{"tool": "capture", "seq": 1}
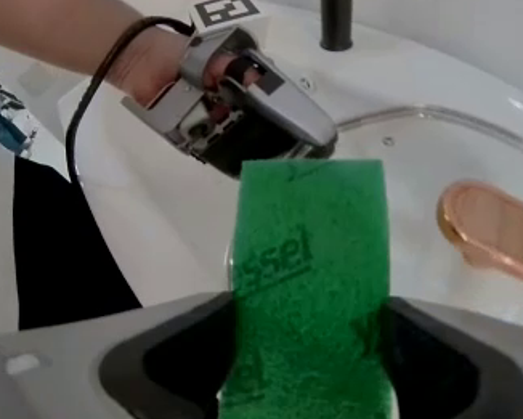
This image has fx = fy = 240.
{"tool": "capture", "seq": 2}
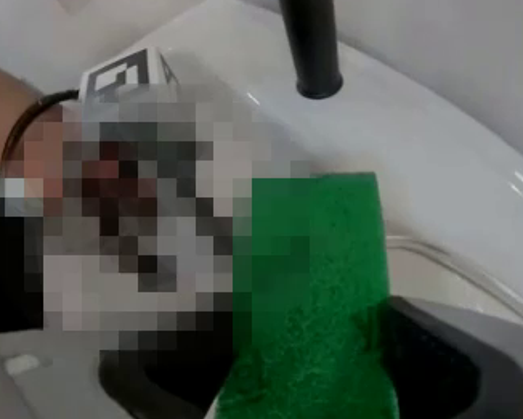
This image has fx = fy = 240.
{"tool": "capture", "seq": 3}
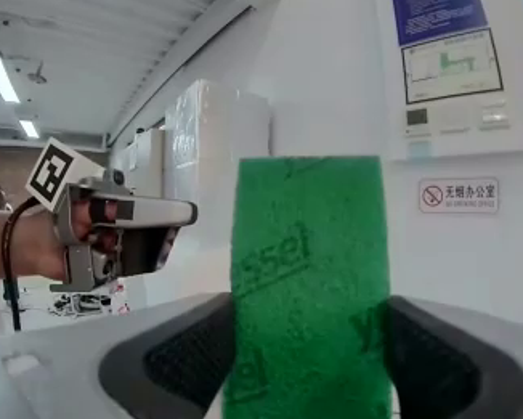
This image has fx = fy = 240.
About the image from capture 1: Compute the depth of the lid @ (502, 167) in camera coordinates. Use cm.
It's about 14.6 cm away.
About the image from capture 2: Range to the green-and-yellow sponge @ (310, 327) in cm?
8.9 cm or so.
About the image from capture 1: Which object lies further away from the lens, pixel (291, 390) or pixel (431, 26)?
That would be pixel (431, 26).
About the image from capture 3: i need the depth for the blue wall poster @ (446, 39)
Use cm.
Roughly 49.6 cm from the viewpoint.
